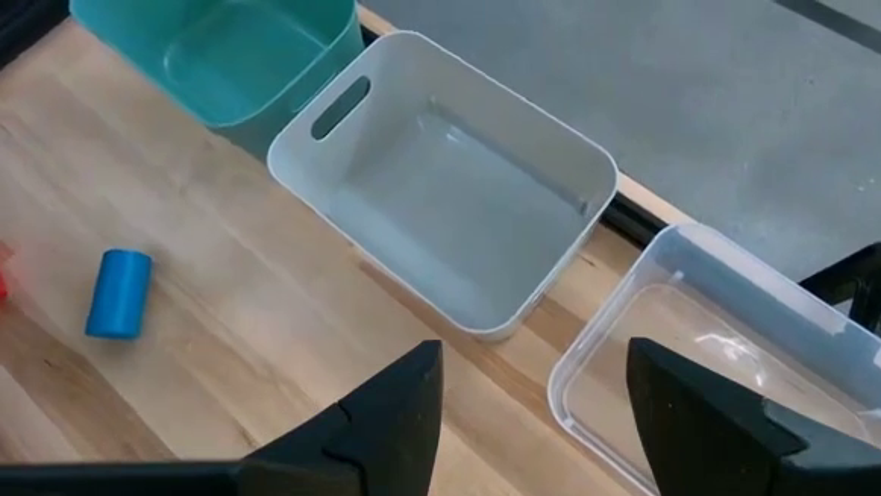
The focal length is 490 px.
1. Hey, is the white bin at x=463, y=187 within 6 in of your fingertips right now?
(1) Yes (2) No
2
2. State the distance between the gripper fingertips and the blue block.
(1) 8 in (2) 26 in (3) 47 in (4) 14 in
4
